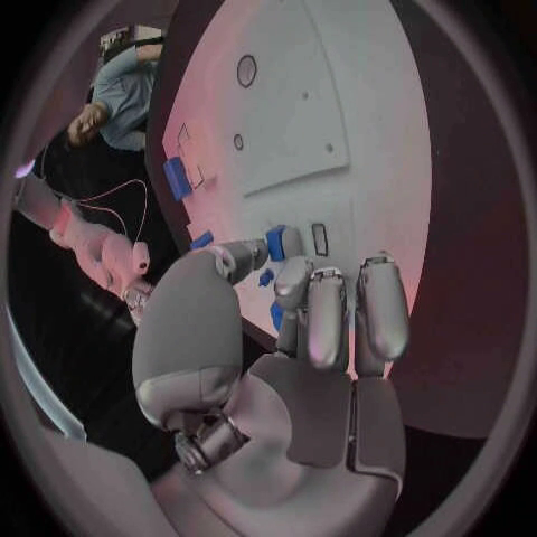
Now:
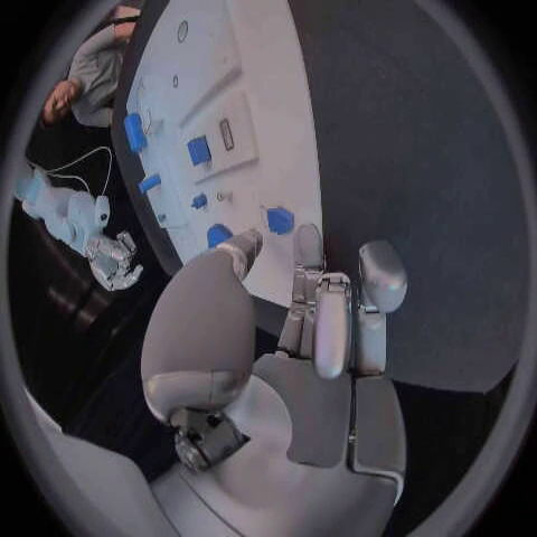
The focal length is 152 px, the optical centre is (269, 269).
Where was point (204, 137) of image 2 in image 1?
[285, 227]
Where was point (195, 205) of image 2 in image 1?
[262, 283]
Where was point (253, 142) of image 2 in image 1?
[353, 259]
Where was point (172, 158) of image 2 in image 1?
[231, 224]
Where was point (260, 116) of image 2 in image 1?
[365, 232]
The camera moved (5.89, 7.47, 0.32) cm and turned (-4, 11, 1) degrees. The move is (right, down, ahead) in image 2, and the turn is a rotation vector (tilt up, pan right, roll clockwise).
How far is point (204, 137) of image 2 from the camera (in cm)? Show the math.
Match in image 1: (285, 227)
Lens distortion: too large to triangulate
Estimated depth ≈ 13.1 cm
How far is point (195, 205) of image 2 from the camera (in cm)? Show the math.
Match in image 1: (262, 283)
Lens distortion: too large to triangulate
Estimated depth ≈ 18.7 cm
